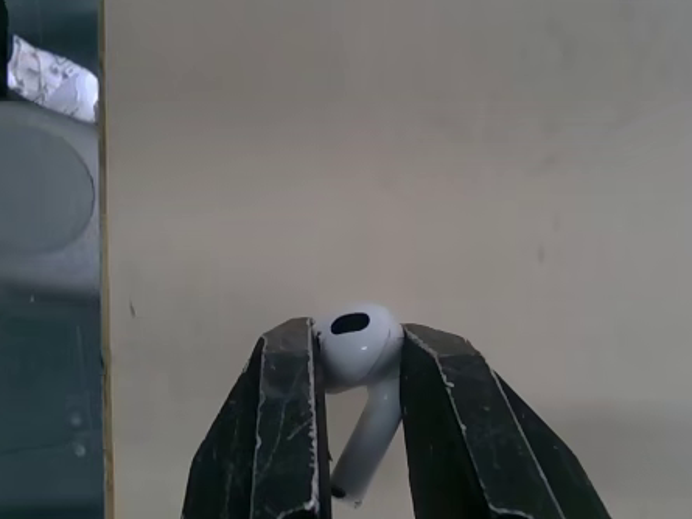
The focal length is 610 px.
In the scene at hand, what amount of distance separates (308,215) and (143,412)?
47mm

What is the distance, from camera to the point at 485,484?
0.061 meters

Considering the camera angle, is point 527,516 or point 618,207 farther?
point 618,207

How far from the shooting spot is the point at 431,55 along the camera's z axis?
121 millimetres

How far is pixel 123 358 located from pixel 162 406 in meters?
0.011

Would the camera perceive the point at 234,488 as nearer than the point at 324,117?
Yes

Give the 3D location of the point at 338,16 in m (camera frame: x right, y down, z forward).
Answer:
(-0.002, -0.048, 0.120)

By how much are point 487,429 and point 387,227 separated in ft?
0.183

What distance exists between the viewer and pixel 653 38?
12.4 cm

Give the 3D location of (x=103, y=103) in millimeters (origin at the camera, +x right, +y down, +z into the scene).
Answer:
(-47, -30, 116)

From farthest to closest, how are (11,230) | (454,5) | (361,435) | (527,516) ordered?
(11,230), (454,5), (361,435), (527,516)

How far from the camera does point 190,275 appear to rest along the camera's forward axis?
0.368ft

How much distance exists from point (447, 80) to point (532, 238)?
3.5cm

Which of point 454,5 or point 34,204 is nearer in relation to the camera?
point 454,5

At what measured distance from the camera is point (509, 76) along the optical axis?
0.121 metres

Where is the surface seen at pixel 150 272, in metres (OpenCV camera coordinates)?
(-0.036, 0.002, 0.112)

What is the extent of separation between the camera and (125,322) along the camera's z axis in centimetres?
11.0

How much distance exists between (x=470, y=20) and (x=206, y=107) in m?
0.055

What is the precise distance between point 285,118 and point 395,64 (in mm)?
24

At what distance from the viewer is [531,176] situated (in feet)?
0.391

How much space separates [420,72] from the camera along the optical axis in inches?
4.75

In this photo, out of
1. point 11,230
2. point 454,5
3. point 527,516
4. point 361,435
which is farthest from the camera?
point 11,230

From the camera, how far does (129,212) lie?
0.371 ft
